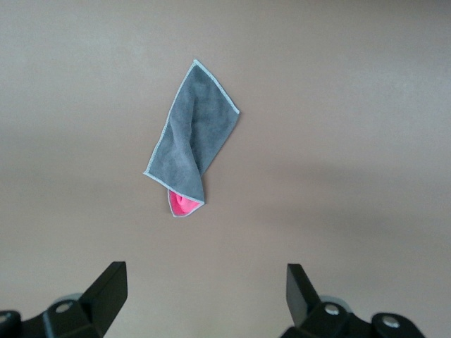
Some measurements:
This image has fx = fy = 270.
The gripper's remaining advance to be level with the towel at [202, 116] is 35.7 cm.
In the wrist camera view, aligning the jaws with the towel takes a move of 3.1 cm to the left and 11.8 cm up.
